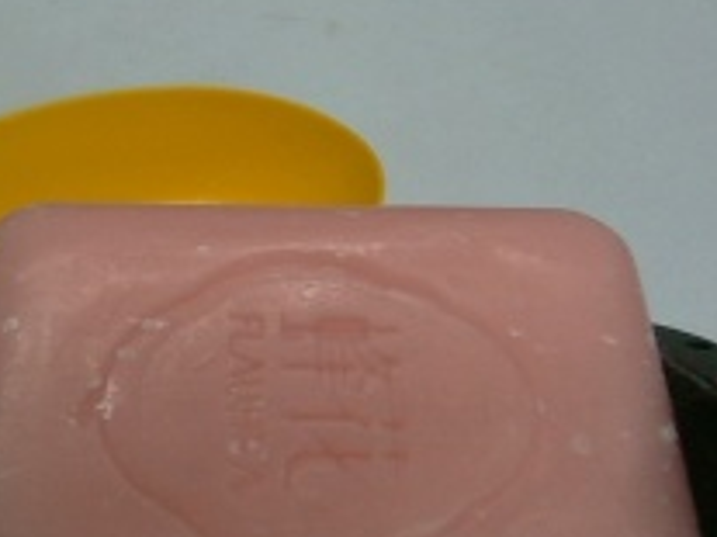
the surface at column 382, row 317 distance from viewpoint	7.8 cm
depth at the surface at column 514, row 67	30.2 cm
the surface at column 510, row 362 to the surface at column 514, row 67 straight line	24.2 cm
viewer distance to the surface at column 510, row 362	7.9 cm
